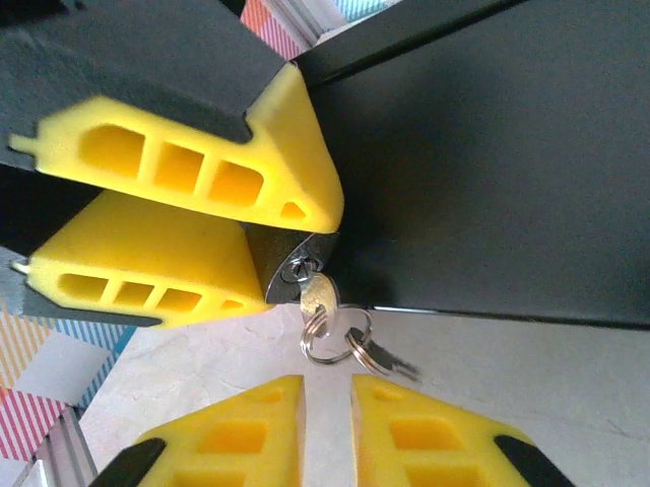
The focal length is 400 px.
1. Which side of centre, right or left, is the only one the part of the box seen at (488, 152) is absent from?
left
2. Say someone nudges the box seen at (488, 152) straight toward the middle of the picture. Would it slide left or right?
left
